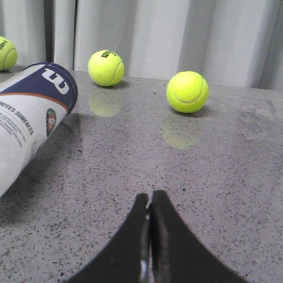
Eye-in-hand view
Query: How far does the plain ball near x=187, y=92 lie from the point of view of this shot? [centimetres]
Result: 43.1 centimetres
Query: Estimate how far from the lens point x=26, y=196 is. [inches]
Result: 9.9 inches
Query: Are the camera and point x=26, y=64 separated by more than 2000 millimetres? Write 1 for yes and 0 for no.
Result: 0
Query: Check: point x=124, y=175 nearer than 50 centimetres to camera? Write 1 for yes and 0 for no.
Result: 1
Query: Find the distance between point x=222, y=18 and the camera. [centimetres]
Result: 59.9 centimetres
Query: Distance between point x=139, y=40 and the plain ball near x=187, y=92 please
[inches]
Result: 10.5 inches
